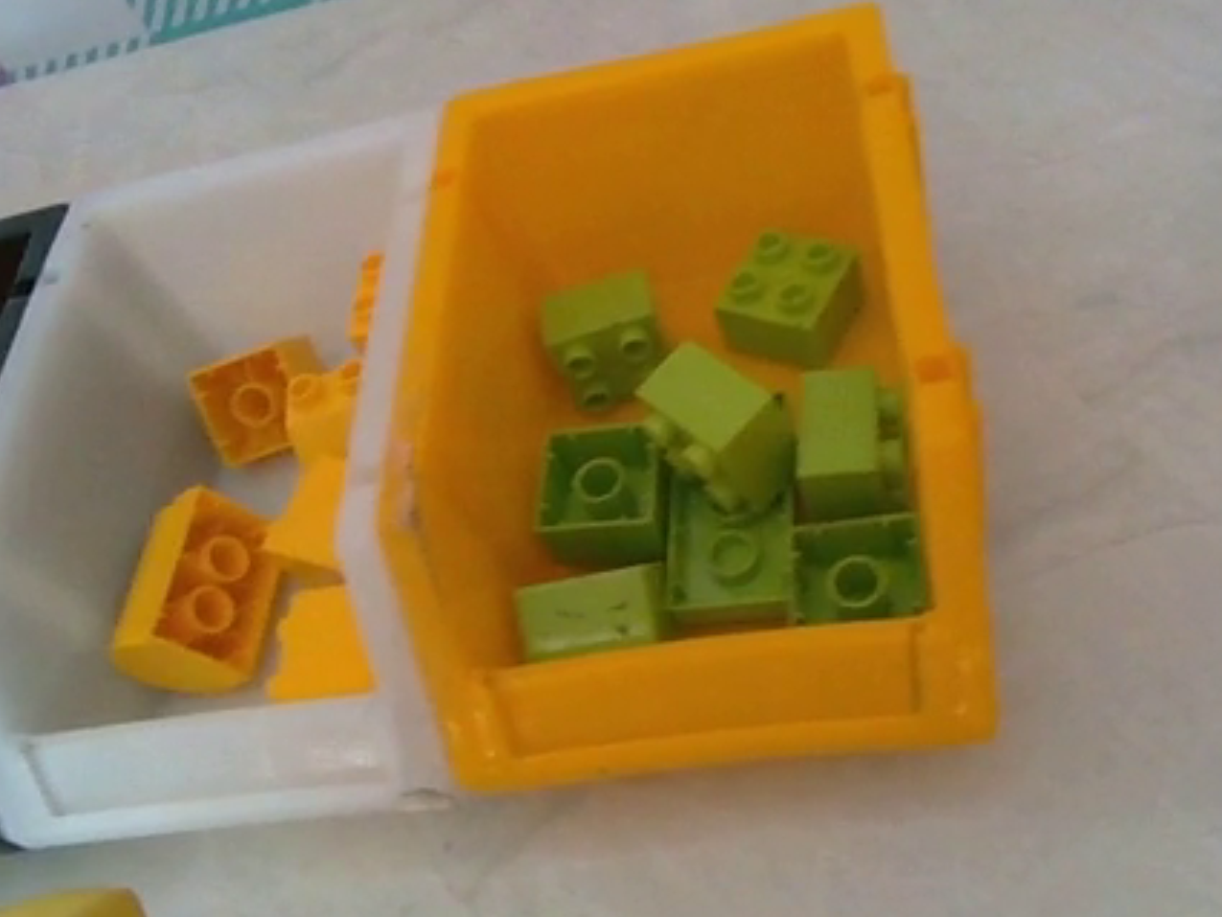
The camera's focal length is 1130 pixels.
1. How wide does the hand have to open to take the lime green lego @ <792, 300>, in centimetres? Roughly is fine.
4
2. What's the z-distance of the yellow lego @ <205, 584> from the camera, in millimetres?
311
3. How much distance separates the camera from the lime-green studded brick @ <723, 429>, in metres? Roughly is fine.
0.27
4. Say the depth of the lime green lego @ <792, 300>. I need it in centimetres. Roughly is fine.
31
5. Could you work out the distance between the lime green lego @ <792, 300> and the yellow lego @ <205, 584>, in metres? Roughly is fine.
0.18
